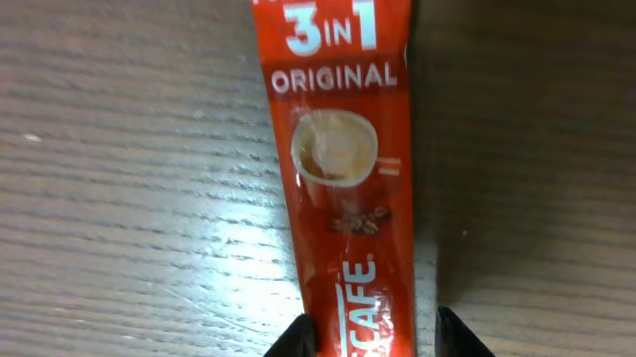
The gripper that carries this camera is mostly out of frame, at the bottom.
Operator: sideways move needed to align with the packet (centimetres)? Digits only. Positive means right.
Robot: -0.7
